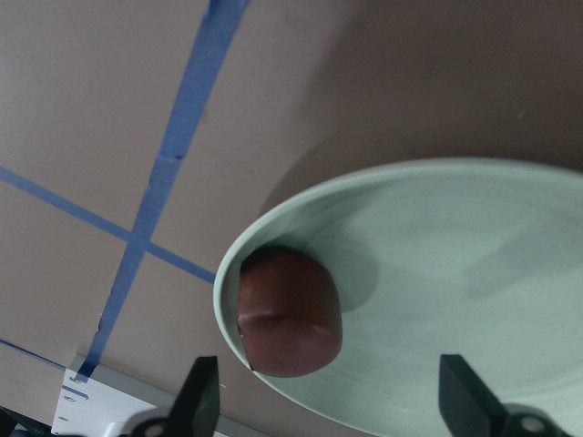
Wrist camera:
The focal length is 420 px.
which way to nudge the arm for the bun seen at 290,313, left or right left
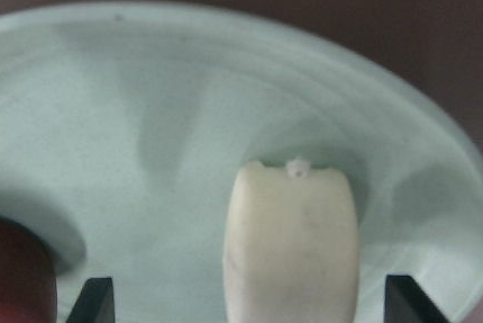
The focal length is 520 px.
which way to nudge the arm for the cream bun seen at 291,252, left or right right
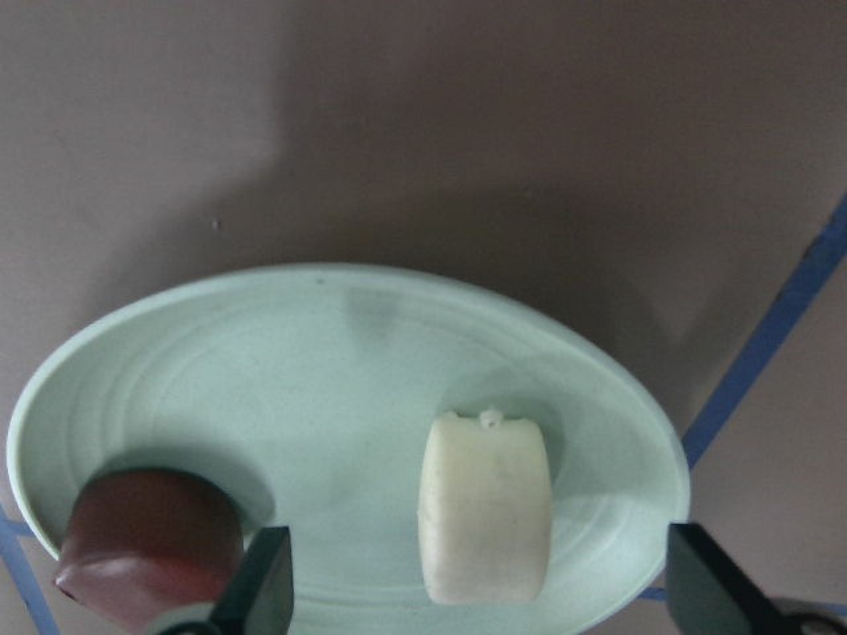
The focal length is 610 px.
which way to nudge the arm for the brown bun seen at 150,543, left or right left
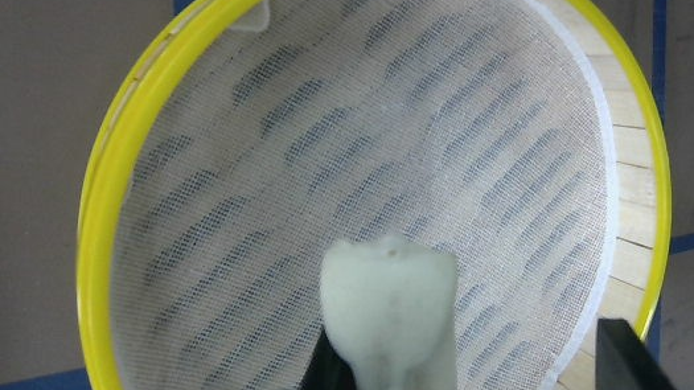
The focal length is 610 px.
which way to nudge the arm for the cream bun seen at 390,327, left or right left
